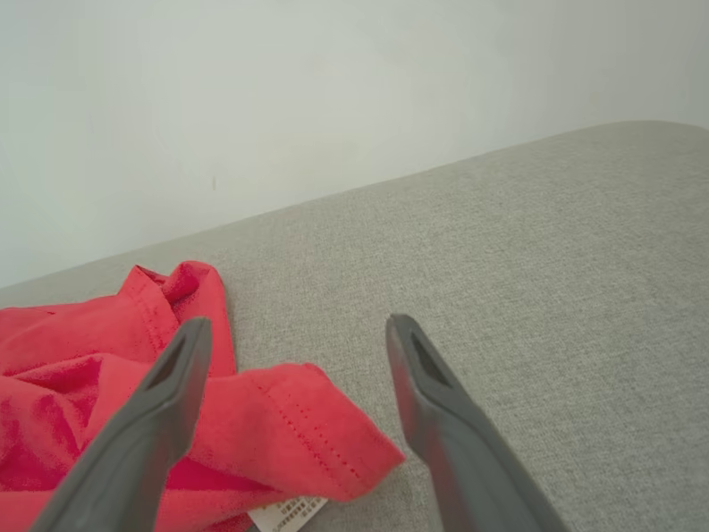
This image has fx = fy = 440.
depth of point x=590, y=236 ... 25.9 centimetres
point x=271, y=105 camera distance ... 52.8 centimetres
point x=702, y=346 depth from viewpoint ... 18.0 centimetres
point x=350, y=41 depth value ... 50.9 centimetres
